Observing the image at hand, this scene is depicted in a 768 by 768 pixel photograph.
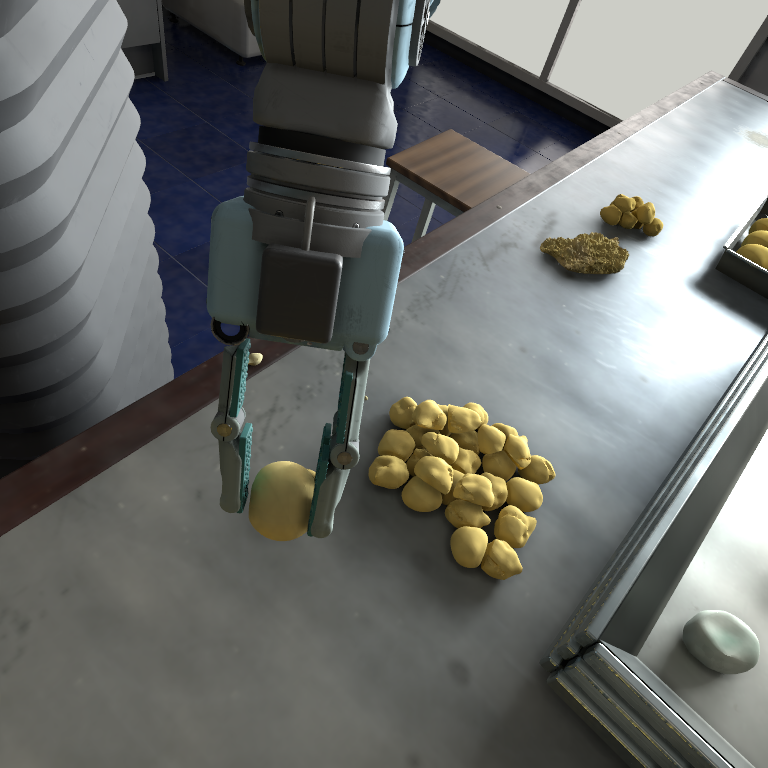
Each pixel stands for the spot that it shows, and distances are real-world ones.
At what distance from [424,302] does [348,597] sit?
32.4cm

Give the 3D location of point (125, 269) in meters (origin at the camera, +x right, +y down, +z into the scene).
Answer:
(-0.280, -0.124, 0.598)

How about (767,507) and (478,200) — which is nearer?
(767,507)

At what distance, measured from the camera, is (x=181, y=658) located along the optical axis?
0.34 metres

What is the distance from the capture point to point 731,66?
7.913 ft

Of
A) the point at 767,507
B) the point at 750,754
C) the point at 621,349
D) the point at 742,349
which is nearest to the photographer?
the point at 750,754

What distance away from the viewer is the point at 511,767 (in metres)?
0.34

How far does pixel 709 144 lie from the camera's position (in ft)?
3.47

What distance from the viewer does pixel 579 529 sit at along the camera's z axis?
45.2 centimetres

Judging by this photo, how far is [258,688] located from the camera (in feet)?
1.10

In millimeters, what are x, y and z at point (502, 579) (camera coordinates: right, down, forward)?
(87, 143, 404)

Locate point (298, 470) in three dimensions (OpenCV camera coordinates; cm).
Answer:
(-4.9, 4.9, 31.5)

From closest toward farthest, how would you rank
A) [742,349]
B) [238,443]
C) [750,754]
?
[238,443] → [750,754] → [742,349]

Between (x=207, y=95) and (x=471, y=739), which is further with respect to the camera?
(x=207, y=95)

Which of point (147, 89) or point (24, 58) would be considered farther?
point (147, 89)

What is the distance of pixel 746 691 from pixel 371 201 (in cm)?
38.9

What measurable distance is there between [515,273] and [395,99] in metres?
2.38

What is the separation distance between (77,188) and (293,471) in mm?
311

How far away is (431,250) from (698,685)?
48.4cm

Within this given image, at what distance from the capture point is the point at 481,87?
3004mm

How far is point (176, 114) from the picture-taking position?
218.7cm

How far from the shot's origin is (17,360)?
462mm
